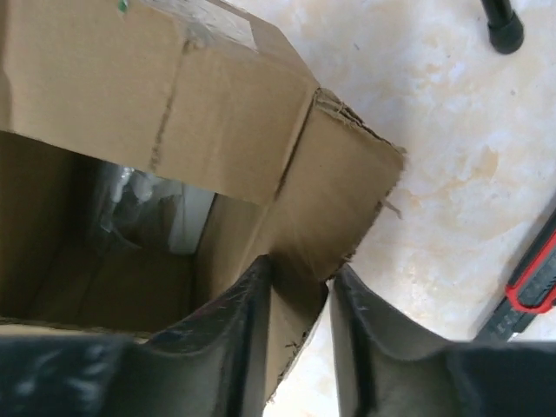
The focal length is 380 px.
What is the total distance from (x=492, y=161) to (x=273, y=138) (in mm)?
174

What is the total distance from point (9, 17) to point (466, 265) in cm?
25.7

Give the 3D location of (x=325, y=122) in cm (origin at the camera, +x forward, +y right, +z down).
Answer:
(12.2, 1.6, -2.8)

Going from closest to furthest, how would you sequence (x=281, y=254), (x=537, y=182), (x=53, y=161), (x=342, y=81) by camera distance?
(x=281, y=254) → (x=53, y=161) → (x=537, y=182) → (x=342, y=81)

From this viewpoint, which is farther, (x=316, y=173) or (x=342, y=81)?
(x=342, y=81)

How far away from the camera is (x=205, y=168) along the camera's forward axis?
13.1cm

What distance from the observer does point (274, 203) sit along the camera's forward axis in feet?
0.475

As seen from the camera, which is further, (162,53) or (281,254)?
(281,254)

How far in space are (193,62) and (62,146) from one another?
0.047m

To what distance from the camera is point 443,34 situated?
245 millimetres

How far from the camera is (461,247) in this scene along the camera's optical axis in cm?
24.4

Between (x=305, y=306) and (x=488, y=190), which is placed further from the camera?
(x=488, y=190)

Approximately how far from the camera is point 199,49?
0.115m

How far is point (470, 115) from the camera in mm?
239

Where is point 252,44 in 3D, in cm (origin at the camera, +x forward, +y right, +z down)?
(13.2, -0.9, -5.7)

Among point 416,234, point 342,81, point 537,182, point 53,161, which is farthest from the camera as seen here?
point 342,81

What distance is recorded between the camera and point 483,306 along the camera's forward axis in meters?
0.239

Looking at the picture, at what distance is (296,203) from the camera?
13.4cm

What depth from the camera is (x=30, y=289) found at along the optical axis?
0.597ft

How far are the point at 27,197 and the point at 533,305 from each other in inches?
10.72

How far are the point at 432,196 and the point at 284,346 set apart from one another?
0.163 metres

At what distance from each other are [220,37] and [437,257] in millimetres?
205

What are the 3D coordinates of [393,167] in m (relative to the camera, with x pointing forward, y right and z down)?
(0.103, 0.032, -0.012)
